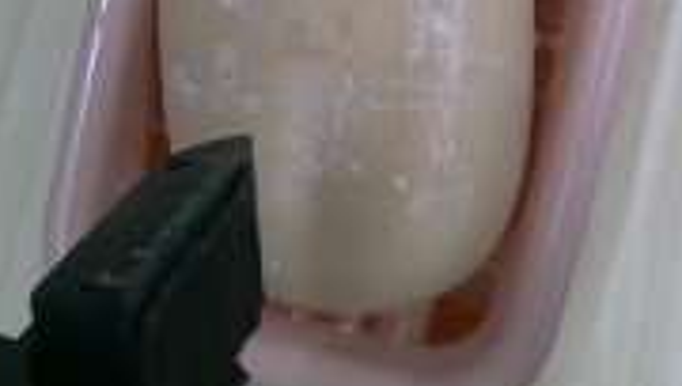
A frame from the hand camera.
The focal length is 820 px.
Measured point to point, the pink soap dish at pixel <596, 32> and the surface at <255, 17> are 5.2cm apart.
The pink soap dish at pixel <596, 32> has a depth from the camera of 12.3cm.
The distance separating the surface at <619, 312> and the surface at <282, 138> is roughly 7.8cm.
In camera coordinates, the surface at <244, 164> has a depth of 9.3cm.
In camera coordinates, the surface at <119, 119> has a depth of 14.2cm.
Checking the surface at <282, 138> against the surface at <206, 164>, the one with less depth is the surface at <206, 164>.
